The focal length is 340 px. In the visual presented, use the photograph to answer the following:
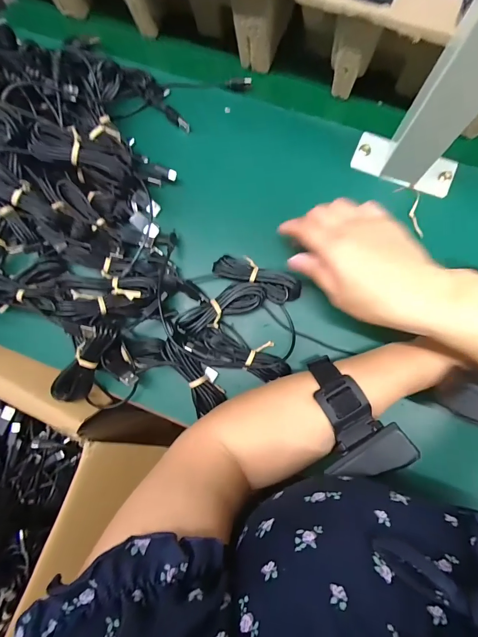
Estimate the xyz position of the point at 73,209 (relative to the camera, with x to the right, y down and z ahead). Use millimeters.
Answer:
(-165, -109, 339)

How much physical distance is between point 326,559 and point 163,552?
3.28 inches

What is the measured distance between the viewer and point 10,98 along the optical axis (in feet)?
0.974

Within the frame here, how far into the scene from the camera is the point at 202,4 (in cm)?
35.8

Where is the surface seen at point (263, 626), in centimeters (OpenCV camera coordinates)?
(1.1, 13.9, 15.4)

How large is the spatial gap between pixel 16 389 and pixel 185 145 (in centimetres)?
30.2

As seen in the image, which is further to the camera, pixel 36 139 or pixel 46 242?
pixel 46 242

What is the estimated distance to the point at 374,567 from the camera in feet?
0.565

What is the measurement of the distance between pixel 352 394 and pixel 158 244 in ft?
0.784

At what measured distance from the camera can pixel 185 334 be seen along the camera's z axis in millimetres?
339

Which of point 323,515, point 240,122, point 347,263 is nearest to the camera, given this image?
point 323,515

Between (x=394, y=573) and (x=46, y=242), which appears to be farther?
(x=46, y=242)

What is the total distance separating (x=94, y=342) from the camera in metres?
0.301

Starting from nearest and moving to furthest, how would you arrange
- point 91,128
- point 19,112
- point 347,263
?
point 347,263
point 19,112
point 91,128

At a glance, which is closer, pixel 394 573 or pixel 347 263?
pixel 394 573

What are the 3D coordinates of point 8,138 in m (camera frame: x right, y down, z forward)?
(-0.205, -0.161, 0.304)

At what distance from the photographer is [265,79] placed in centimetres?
37.6

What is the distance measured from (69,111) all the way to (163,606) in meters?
0.394

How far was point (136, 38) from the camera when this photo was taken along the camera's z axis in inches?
15.45

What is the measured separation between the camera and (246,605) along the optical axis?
164 millimetres

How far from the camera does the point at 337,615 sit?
0.152 m

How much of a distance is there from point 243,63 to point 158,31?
0.107m

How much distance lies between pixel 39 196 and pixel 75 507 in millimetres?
294
